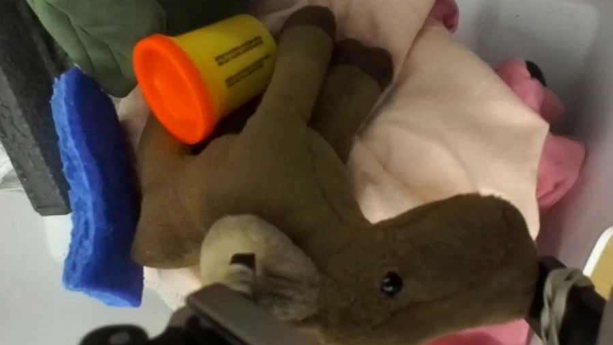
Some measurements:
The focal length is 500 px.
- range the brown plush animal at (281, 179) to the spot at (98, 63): 12 centimeters
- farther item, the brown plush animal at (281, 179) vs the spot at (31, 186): The spot at (31, 186)
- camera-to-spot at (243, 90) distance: 22 centimeters
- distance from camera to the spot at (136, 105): 25 centimeters
